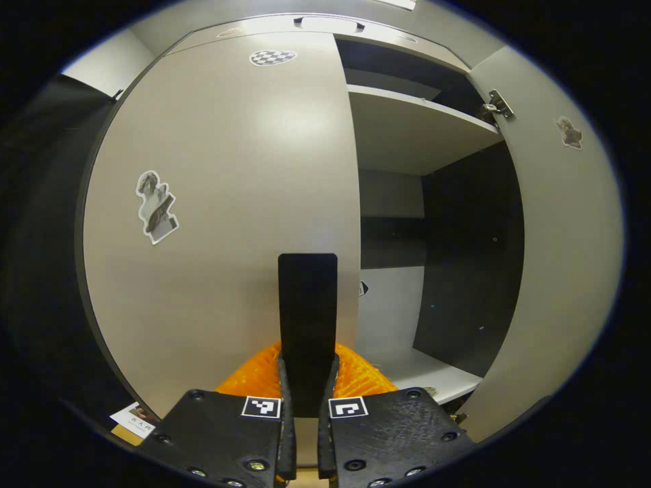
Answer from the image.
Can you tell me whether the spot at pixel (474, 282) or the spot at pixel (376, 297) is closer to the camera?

The spot at pixel (474, 282).

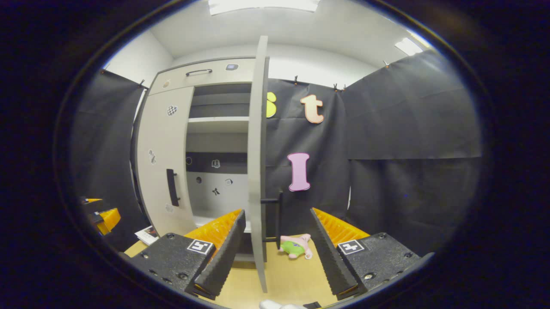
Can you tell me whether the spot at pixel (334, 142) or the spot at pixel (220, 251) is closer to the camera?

The spot at pixel (220, 251).

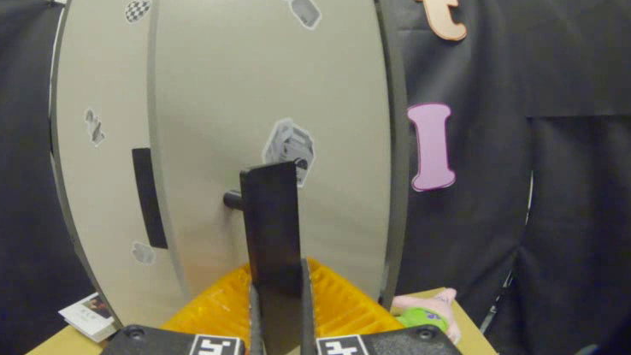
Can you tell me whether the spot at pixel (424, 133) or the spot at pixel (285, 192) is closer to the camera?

The spot at pixel (285, 192).

